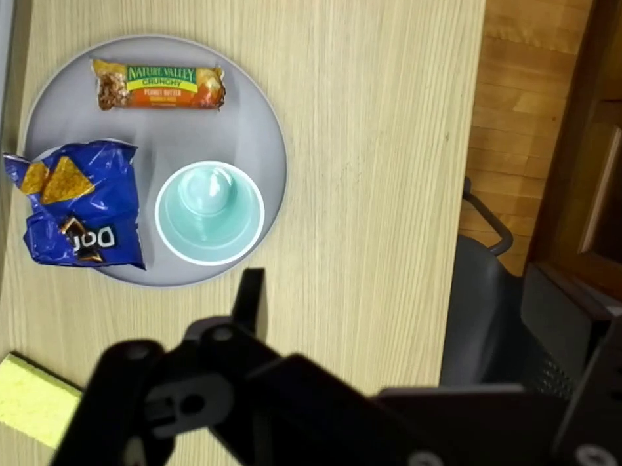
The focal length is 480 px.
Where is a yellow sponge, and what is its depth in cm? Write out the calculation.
Location: (29, 403)
Edge pixels: (11, 428), (41, 369)
Size in pixels = √((41 - 11)² + (428 - 369)²) = 66 px
Actual size ≈ 7.6 cm
Distance from the camera = focal length × actual size / size in pixels = 480 × 7.6 / 66 = 55.3 cm
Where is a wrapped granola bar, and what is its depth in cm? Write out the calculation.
Location: (161, 84)
Edge pixels: (98, 84), (223, 84)
Size in pixels = 223 - 98 = 125 px
Actual size ≈ 11.9 cm
Distance from the camera = focal length × actual size / size in pixels = 480 × 11.9 / 125 = 45.7 cm
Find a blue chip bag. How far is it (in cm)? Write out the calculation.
Location: (91, 203)
Edge pixels: (69, 143), (77, 267)
Size in pixels = √((77 - 69)² + (267 - 143)²) = 124 px
Actual size ≈ 11.8 cm
Distance from the camera = focal length × actual size / size in pixels = 480 × 11.8 / 124 = 45.7 cm
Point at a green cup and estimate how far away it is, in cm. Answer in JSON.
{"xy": [210, 223], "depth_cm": 51.6}
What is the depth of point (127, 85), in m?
0.461
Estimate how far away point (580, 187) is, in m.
1.256
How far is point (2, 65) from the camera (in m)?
0.447
